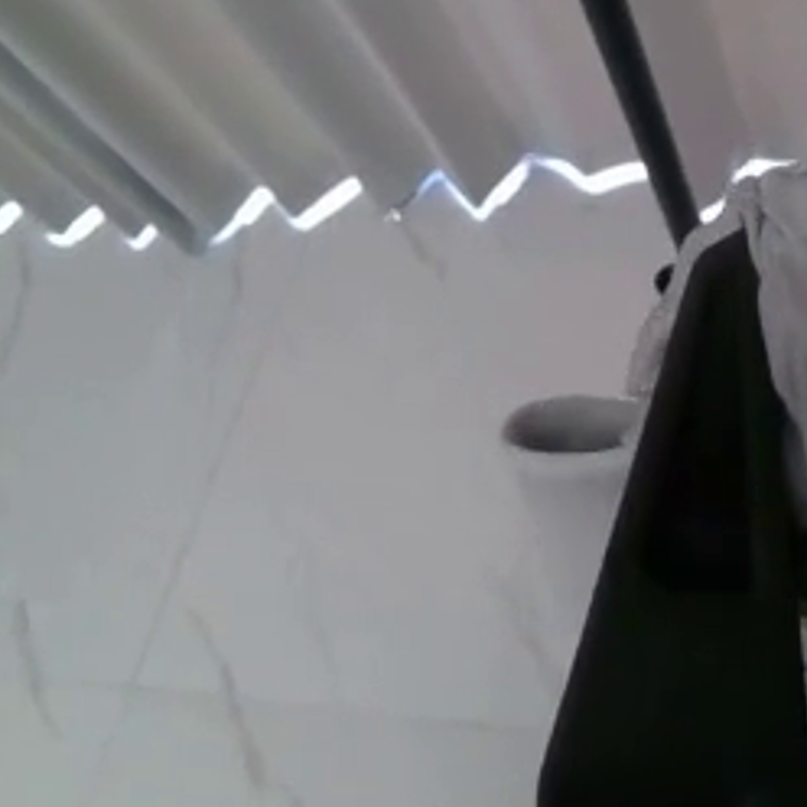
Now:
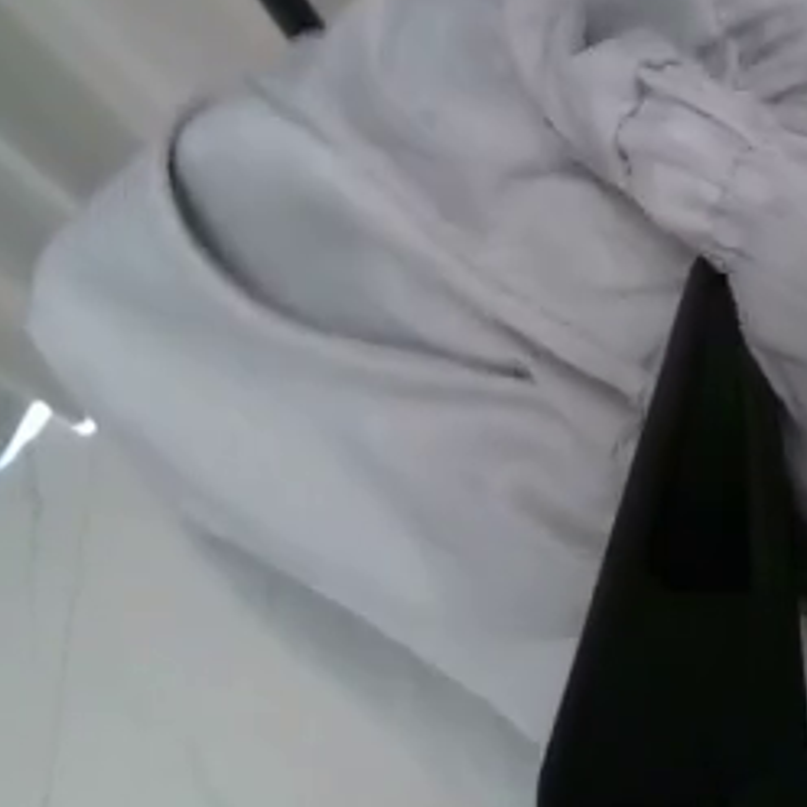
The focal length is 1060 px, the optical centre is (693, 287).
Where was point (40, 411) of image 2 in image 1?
[263, 197]
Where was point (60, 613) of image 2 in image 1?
[231, 396]
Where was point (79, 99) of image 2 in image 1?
out of view
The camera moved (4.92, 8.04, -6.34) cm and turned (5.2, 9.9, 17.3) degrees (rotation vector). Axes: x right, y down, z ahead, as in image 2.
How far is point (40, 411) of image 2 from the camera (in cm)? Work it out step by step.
Match in image 1: (263, 197)
Lens distortion: too large to triangulate
Depth ≈ 171.6 cm
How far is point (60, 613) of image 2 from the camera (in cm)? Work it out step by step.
Match in image 1: (231, 396)
Lens distortion: too large to triangulate
Depth ≈ 155.7 cm
